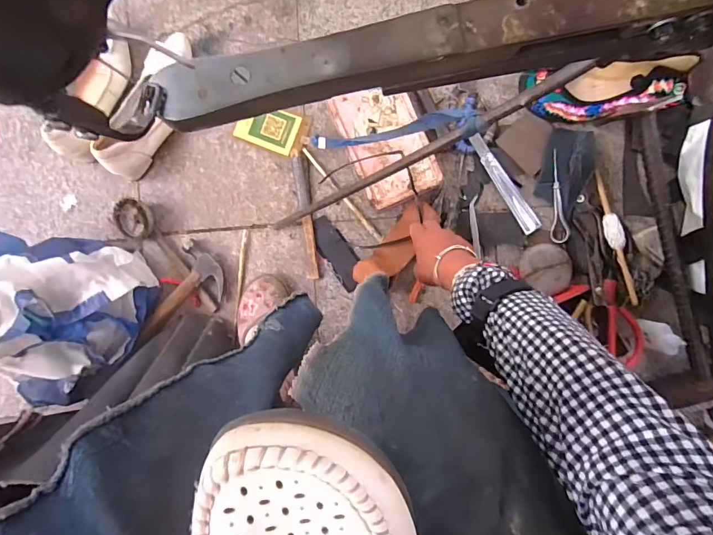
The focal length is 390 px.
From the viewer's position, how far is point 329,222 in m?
0.63

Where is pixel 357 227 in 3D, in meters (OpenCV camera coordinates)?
(0.002, -0.064, 0.628)

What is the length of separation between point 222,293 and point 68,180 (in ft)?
1.08

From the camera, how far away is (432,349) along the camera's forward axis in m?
0.31

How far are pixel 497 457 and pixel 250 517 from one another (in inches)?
6.70

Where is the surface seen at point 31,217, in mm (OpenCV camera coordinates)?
(-550, -85, 678)

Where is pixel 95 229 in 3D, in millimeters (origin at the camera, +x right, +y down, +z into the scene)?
(-436, -65, 666)

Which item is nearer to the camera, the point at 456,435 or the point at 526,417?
the point at 456,435

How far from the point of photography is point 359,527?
161mm

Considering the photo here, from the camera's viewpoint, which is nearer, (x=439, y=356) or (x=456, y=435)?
(x=456, y=435)

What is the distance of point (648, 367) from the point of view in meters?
0.57

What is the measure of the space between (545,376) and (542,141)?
1.422 ft

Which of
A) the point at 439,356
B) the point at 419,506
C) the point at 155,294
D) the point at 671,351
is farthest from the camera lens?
the point at 155,294

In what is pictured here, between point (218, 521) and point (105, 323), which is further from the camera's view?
point (105, 323)

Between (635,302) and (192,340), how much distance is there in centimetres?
64.0

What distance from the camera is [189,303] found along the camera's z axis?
2.113 ft

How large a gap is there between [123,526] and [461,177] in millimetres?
565

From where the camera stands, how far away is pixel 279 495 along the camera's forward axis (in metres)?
0.15

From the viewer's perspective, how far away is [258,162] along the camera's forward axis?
25.29 inches

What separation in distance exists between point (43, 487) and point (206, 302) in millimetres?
436

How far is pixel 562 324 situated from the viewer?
12.02 inches

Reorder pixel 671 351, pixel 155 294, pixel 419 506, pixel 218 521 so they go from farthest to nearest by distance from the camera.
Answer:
pixel 155 294 > pixel 671 351 > pixel 419 506 > pixel 218 521

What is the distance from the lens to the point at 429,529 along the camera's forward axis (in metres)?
0.24
